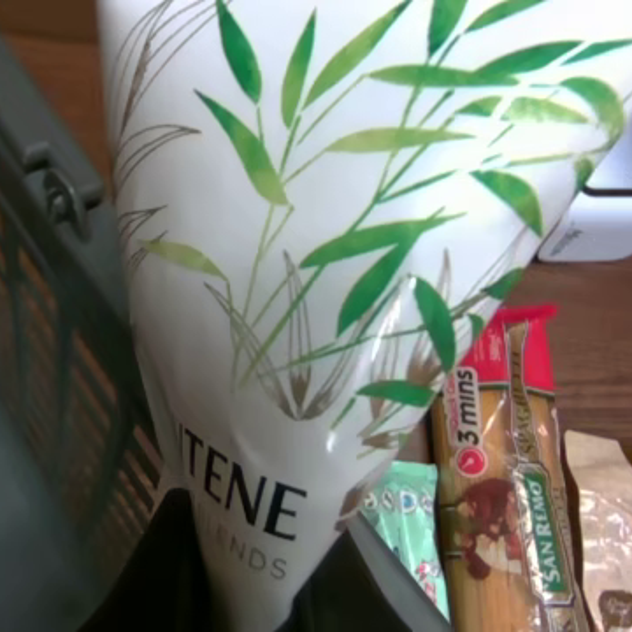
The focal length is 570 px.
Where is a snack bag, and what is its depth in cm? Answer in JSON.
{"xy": [504, 517], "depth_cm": 34.9}
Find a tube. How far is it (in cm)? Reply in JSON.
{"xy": [360, 143], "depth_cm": 6.1}
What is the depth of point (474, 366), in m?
0.387
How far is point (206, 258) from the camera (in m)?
0.066
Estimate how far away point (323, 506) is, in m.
0.066
